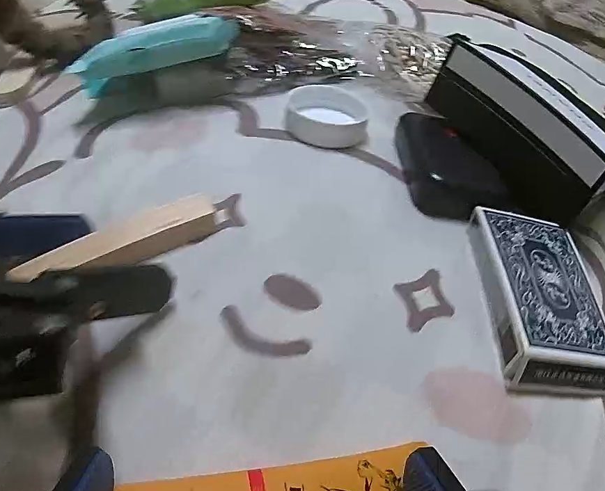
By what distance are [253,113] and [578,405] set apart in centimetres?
24.0

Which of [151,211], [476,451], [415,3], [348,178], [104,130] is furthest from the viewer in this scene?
[415,3]

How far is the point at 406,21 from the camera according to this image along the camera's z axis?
1.380ft

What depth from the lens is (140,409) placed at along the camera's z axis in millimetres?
132

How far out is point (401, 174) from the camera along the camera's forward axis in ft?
0.78

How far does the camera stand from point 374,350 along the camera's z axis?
0.16 metres

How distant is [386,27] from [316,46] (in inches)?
2.37

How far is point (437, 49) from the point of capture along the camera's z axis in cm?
29.1

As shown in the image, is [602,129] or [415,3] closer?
[602,129]

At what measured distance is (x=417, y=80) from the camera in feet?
0.94

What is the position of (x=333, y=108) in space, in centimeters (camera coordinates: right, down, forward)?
(2.0, -8.6, 25.9)

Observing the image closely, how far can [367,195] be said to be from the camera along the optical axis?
220 mm

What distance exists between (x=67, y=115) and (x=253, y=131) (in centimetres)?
14.1

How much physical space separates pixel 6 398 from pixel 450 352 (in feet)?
0.50

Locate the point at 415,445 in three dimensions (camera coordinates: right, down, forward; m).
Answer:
(0.039, 0.064, 0.127)

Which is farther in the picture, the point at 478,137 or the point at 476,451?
the point at 478,137

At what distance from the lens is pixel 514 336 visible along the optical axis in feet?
0.50

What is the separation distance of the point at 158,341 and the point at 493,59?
23.1 cm

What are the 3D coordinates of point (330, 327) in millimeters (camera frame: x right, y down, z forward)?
(11, 31, 164)

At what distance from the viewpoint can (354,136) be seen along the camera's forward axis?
245 millimetres

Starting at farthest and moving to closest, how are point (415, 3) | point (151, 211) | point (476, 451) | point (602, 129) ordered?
point (415, 3)
point (602, 129)
point (151, 211)
point (476, 451)

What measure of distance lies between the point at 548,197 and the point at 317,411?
169 mm

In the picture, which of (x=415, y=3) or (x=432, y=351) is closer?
(x=432, y=351)
